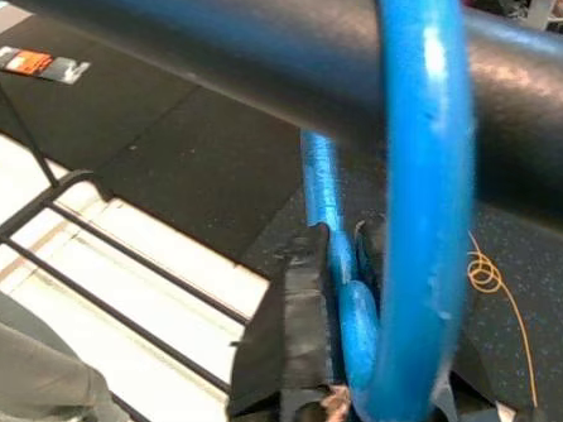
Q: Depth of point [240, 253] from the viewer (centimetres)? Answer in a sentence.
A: The distance from the camera to point [240, 253] is 106.0 cm.
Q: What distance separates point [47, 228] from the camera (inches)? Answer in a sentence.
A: Along the camera's viewing axis, point [47, 228] is 44.9 in out.
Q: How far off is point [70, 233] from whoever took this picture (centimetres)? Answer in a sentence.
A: Point [70, 233] has a depth from the camera of 113.0 cm.
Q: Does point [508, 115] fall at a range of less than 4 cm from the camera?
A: no
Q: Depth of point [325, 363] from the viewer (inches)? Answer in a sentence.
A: Point [325, 363] sits 2.7 in from the camera.
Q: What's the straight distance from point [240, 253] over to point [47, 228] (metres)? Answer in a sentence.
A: Going straight from point [240, 253] to point [47, 228] covers 0.441 m.
